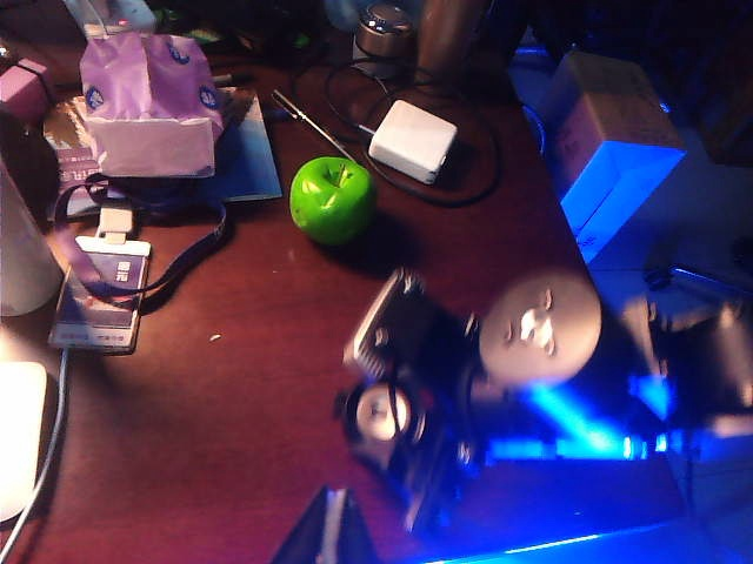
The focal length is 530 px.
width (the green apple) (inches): 3
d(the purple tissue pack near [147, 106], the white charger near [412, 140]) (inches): 10
